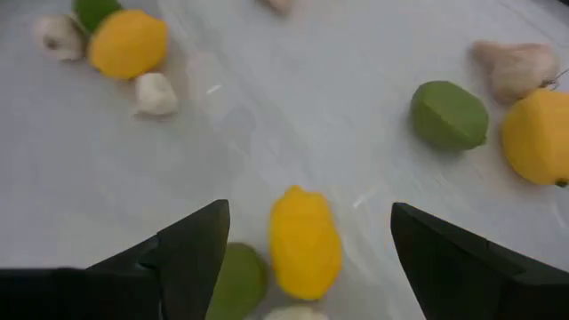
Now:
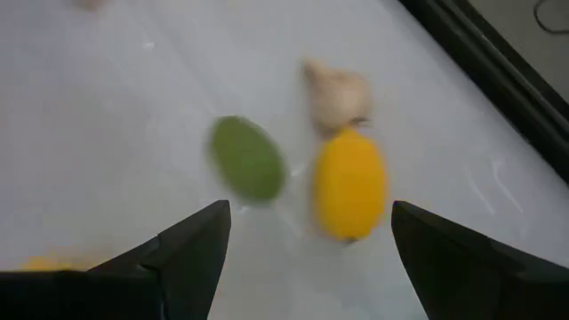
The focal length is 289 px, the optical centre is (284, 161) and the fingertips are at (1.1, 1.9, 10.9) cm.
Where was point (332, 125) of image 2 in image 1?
[520, 91]
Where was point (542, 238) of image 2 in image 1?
out of view
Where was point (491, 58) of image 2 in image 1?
out of view
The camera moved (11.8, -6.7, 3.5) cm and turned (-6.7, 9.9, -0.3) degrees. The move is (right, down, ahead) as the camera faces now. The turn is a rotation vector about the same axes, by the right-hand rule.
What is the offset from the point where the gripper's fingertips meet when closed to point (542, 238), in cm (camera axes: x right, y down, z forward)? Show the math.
In image 1: out of view, so can't triangulate
Depth ≈ 21.0 cm
Right of the camera ≈ 19.0 cm
Down from the camera ≈ 5.7 cm
Offset = (right, down, depth) - fingertips = (19.0, 5.7, 21.0) - (1.1, 1.9, 10.9) = (17.9, 3.8, 10.1) cm
Is that point where the fingertips would close? no
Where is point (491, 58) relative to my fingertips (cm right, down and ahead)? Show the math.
In image 1: out of view, so can't triangulate
Depth ≈ 23.1 cm
Right of the camera ≈ 16.7 cm
Down from the camera ≈ -8.4 cm
Offset = (right, down, depth) - fingertips = (16.7, -8.4, 23.1) - (1.1, 1.9, 10.9) = (15.6, -10.3, 12.2) cm
Is that point where the fingertips would close? no
